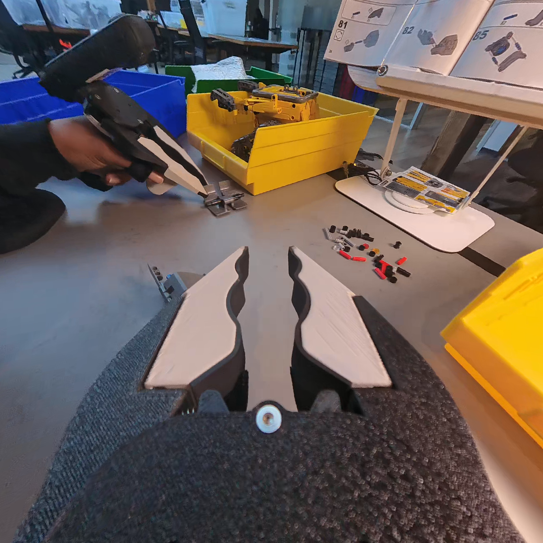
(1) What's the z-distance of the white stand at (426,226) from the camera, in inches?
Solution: 13.6 in
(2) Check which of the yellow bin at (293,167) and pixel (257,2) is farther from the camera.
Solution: pixel (257,2)
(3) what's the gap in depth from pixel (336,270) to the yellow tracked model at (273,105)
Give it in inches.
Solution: 3.6 in
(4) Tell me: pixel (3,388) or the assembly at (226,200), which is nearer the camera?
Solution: pixel (3,388)
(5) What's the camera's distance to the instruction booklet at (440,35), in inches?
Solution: 10.0 in
